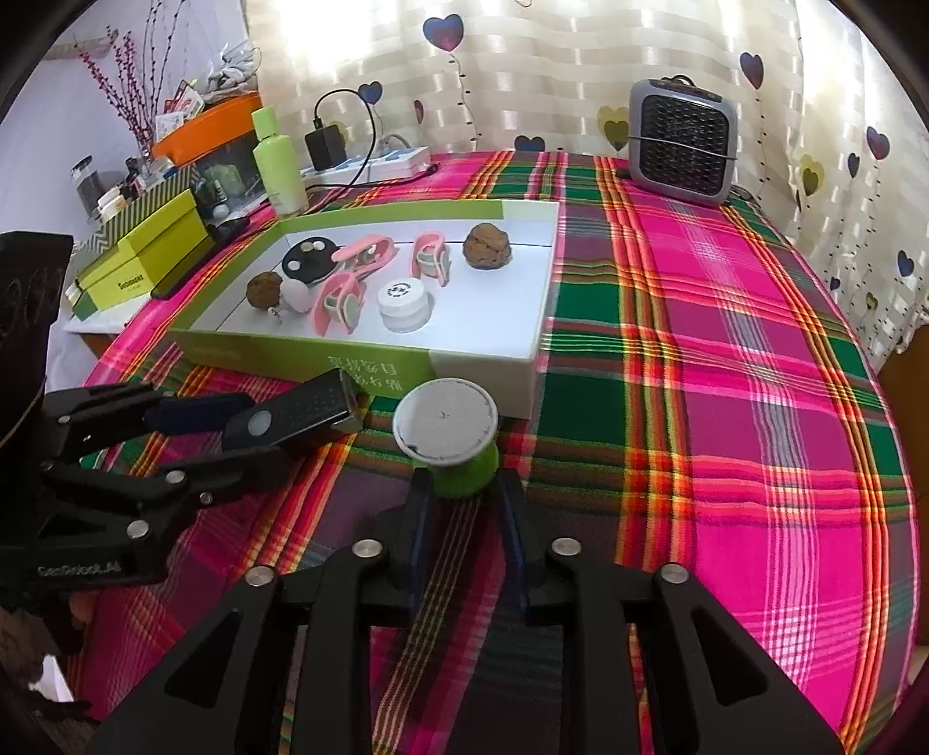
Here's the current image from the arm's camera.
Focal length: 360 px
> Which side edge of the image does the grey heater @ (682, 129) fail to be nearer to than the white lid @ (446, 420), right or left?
left
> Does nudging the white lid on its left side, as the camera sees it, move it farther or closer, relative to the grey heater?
closer
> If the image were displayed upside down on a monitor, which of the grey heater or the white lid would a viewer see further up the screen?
the white lid
